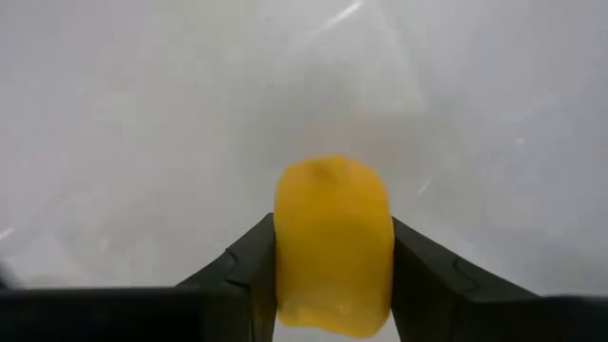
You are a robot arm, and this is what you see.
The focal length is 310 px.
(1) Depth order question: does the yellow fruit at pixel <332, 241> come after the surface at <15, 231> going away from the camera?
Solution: no
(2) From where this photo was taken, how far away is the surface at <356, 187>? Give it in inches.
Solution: 3.4
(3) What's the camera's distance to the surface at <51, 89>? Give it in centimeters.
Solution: 16.8
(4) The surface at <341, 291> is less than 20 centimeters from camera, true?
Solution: yes
